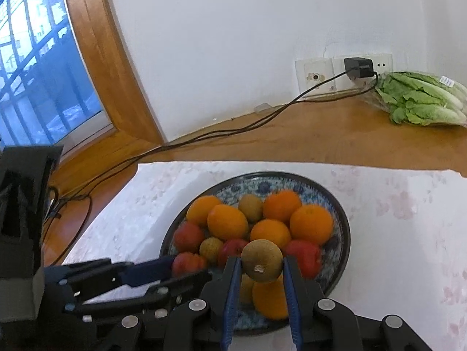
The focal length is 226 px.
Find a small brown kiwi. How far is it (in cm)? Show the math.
Location: (262, 261)
Opposite edges: (258, 282), (264, 240)
Span in the image = sqrt((264 - 258)^2 + (282 - 240)^2) = 42 px
Physical span: about 2.3 cm
Depth = focal length * physical span / span in the image = 226 * 2.3 / 42 = 12.4 cm
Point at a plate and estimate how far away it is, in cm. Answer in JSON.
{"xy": [343, 248], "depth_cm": 16.6}
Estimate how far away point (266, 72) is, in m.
0.43
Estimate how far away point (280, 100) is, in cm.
47.3
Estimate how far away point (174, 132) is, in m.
0.47
